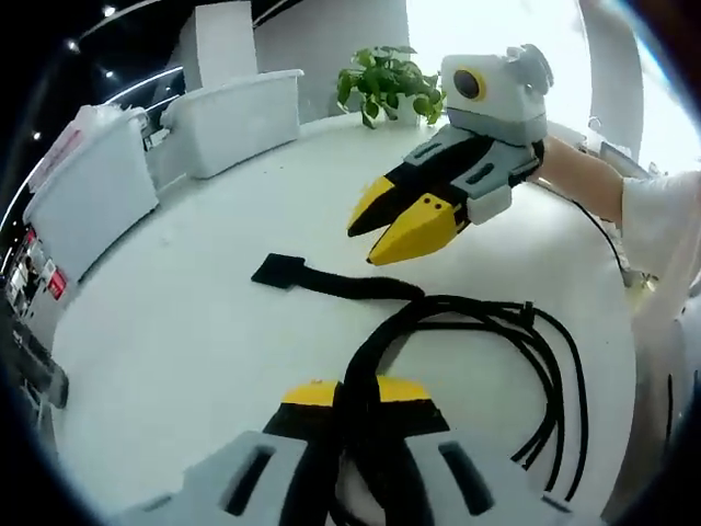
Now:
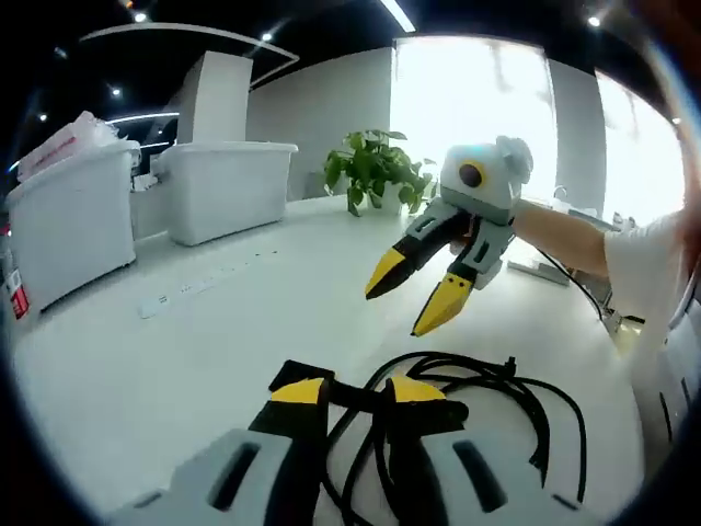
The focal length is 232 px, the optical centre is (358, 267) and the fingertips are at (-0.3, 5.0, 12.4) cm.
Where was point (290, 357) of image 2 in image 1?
[274, 251]
